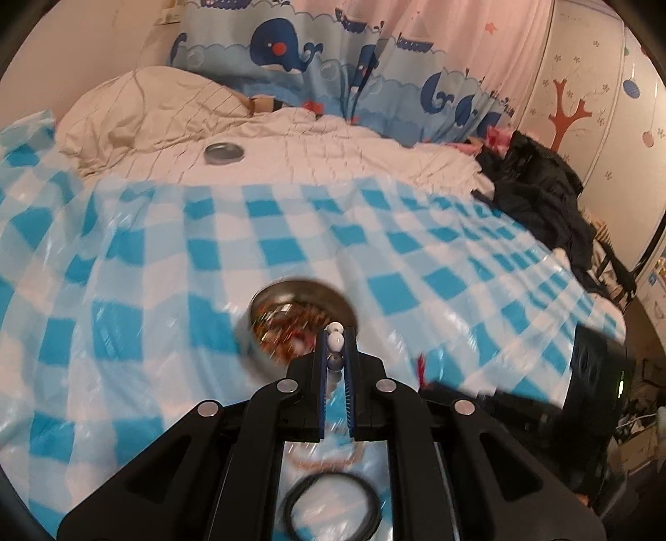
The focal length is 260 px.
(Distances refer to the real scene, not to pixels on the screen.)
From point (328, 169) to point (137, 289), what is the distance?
52.4cm

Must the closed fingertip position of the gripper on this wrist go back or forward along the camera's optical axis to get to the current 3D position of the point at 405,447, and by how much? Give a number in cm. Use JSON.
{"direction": "back", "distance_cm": 7.9}

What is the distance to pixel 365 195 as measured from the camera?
0.481 m

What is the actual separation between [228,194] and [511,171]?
1.007 metres

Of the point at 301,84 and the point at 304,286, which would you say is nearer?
the point at 304,286

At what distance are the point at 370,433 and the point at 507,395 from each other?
0.182 m

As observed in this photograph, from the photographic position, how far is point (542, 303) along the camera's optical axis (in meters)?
0.386

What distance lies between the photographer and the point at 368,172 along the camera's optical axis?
0.651 meters

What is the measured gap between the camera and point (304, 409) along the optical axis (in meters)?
0.073

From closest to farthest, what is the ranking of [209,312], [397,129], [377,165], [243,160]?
[209,312], [243,160], [377,165], [397,129]

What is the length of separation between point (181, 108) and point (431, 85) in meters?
0.917

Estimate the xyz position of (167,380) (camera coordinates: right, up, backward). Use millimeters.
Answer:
(-137, -91, -170)

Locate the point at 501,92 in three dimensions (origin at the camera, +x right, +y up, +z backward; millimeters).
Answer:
(953, 1000, -929)

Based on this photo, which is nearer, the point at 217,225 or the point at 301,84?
the point at 217,225

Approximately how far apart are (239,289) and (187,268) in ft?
0.209

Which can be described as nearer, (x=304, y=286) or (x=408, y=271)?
(x=304, y=286)

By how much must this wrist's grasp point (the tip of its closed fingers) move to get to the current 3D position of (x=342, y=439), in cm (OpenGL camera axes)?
(1.0, -10.9, -5.6)

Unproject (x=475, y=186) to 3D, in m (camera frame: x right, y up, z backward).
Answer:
(0.552, 0.326, -0.833)

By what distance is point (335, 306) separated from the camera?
248 mm

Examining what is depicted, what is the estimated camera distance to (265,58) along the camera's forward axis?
677 millimetres

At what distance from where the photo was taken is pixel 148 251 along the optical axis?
0.774 ft

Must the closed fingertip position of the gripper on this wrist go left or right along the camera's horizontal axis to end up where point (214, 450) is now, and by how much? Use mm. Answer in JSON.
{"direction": "left", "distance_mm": 32}

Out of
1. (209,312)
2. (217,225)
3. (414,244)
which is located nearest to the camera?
(209,312)

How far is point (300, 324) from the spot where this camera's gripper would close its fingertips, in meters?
0.116

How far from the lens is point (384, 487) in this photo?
6.03 inches

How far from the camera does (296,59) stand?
2.298 feet

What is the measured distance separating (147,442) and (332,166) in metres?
0.660
